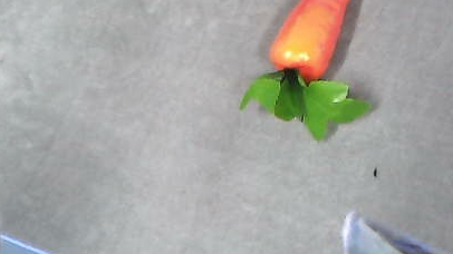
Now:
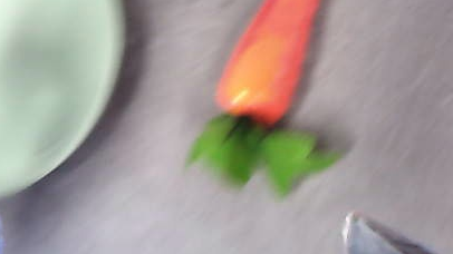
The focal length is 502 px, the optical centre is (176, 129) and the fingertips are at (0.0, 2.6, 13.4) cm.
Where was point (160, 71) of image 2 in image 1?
[216, 44]
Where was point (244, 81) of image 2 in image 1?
[293, 43]
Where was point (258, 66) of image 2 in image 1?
[305, 32]
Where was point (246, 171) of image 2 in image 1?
[291, 111]
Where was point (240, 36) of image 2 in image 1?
[287, 17]
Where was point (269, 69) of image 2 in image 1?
[314, 35]
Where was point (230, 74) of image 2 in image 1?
[280, 39]
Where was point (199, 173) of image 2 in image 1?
[247, 120]
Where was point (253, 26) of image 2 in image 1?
[300, 7]
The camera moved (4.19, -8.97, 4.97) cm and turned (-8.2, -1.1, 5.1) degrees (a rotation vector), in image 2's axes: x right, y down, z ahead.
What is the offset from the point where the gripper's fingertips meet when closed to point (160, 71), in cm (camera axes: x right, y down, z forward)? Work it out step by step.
Same point in image 1: (216, 44)
Lens distortion: small
With the camera's turn undone = (216, 44) rotated by (8.2, 1.1, -5.1) degrees = (216, -36)
Disparity in y = -36 − 71 = -107 px
Pixels from centre = -36 − 129 = -165 px
Depth = (focal length × move down − pixels from centre × move ahead) ÷ disparity = (502 × (-8.97) − (-165) × 4.97) ÷ (-107) = (-4502.94 − (-820.05)) ÷ (-107) = -3682.89 ÷ (-107) = 34.4 cm
Right of the camera = (x − centre x) × depth ÷ focal length = (160 − 176) × 34.4 ÷ 502 = -1.1 cm
Down from the camera = (y − centre y) × depth ÷ focal length = (71 − 129) × 34.4 ÷ 502 = -4.0 cm
From the fingertips = (right, down, depth) − fingertips = (-1.1, -4.0, 34.4) − (0.0, 2.6, 13.4) = (-1.1, -6.6, 21.0) cm
Between the fingers? no
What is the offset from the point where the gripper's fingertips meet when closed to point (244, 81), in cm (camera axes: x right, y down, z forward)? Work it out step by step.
Same point in image 1: (293, 43)
Lens distortion: small
With the camera's turn undone = (293, 43) rotated by (8.2, 1.1, -5.1) degrees = (296, -45)
Disparity in y = -45 − 81 = -126 px
Pixels from centre = -45 − 129 = -174 px
Depth = (focal length × move down − pixels from centre × move ahead) ÷ disparity = (502 × (-8.97) − (-174) × 4.97) ÷ (-126) = (-4502.94 − (-864.78)) ÷ (-126) = -3638.16 ÷ (-126) = 28.9 cm
Right of the camera = (x − centre x) × depth ÷ focal length = (244 − 176) × 28.9 ÷ 502 = 3.9 cm
Down from the camera = (y − centre y) × depth ÷ focal length = (81 − 129) × 28.9 ÷ 502 = -2.8 cm
From the fingertips = (right, down, depth) − fingertips = (3.9, -2.8, 28.9) − (0.0, 2.6, 13.4) = (3.9, -5.4, 15.5) cm
Between the fingers? no
